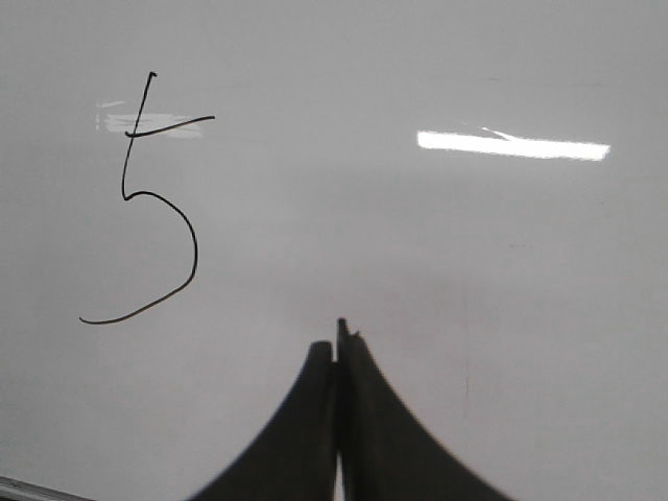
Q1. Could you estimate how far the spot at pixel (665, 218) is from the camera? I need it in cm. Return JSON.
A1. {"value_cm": 30.2}

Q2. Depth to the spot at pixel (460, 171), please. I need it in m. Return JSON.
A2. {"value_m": 0.325}

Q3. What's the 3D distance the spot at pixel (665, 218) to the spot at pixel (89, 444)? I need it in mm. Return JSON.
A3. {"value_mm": 446}

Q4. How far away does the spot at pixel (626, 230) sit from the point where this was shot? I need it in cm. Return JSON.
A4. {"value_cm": 30.8}

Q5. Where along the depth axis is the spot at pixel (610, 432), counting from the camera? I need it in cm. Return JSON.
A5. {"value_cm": 32.5}

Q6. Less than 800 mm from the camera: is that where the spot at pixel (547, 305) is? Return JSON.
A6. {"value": true}

